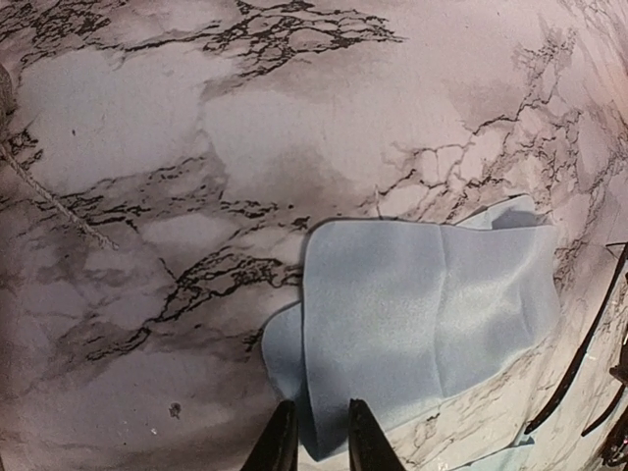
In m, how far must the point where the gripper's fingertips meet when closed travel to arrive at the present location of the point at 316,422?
0.007

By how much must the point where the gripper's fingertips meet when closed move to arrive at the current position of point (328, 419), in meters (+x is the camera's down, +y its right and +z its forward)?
(0.005, 0.002, 0.005)

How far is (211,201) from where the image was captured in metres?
0.08

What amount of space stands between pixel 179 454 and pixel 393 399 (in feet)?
0.24

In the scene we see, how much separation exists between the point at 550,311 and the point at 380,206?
0.12 meters

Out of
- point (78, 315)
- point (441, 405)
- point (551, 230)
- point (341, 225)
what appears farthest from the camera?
point (551, 230)

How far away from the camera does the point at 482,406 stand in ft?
0.43

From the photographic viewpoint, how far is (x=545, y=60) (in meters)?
0.14

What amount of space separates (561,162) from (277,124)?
158 mm

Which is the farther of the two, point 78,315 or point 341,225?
point 341,225

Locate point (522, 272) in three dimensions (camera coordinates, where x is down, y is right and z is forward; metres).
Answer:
(0.013, 0.091, 0.130)

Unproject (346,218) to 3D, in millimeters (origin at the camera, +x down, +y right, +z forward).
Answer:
(-7, 8, 99)

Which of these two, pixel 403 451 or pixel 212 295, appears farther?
pixel 403 451

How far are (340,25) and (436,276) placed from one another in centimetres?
9.3

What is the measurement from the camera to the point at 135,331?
0.08 meters

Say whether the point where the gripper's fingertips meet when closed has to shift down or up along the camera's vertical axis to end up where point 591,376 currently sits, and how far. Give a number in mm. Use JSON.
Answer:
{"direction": "down", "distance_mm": 55}

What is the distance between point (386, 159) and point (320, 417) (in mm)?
86

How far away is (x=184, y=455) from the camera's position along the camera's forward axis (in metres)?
0.08

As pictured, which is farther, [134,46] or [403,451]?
[403,451]

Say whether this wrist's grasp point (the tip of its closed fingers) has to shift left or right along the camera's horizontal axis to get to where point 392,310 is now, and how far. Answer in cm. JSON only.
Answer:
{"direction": "right", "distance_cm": 2.3}

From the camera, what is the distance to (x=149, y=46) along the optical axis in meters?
0.07

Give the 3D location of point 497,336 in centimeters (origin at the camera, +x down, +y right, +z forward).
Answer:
(4.0, 7.6, 12.5)

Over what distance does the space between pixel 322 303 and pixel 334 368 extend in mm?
22

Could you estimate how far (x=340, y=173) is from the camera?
0.319 ft

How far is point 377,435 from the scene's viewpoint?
0.232 ft

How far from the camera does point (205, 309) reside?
85mm

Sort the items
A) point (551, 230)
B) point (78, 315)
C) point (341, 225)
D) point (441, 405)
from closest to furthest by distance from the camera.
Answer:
point (78, 315), point (341, 225), point (441, 405), point (551, 230)
